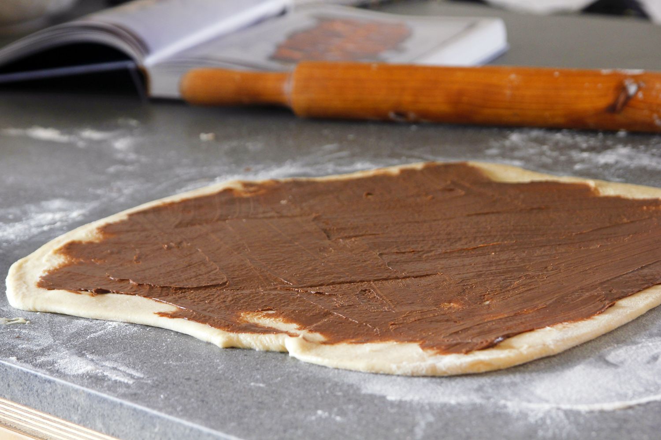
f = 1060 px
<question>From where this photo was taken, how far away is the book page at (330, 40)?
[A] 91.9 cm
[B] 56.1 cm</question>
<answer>[A] 91.9 cm</answer>
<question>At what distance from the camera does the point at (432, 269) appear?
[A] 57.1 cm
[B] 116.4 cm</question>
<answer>[A] 57.1 cm</answer>
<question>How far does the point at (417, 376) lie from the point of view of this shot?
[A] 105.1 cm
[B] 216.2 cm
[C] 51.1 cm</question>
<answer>[C] 51.1 cm</answer>
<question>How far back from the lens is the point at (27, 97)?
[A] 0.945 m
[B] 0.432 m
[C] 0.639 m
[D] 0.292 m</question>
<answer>[A] 0.945 m</answer>
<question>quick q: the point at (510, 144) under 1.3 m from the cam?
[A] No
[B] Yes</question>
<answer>[B] Yes</answer>
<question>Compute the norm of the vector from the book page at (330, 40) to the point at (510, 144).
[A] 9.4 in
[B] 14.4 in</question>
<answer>[A] 9.4 in</answer>
